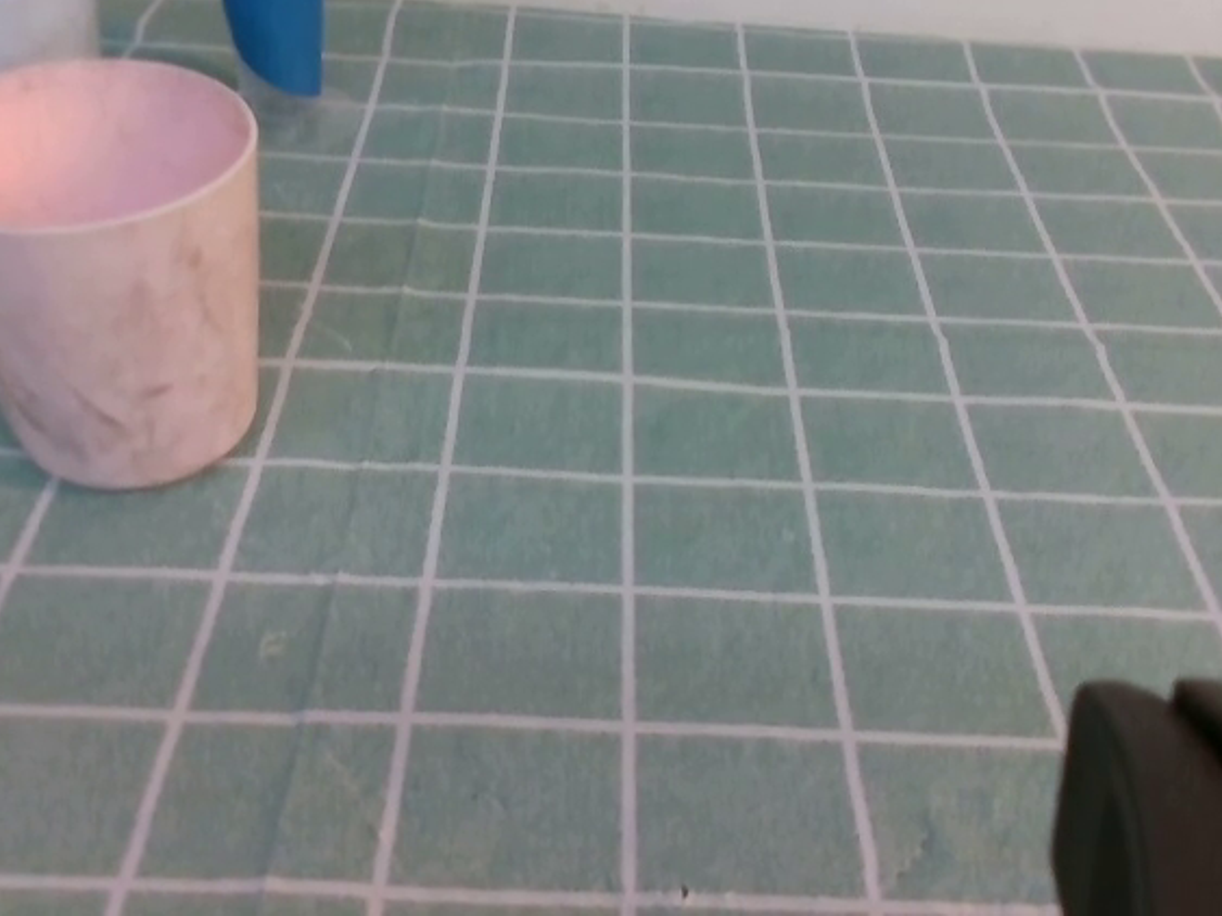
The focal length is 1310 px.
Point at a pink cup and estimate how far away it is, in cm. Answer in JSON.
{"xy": [105, 176], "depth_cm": 30.8}
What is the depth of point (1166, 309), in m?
0.411
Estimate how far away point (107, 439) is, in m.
0.295
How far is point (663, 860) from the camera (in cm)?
25.4
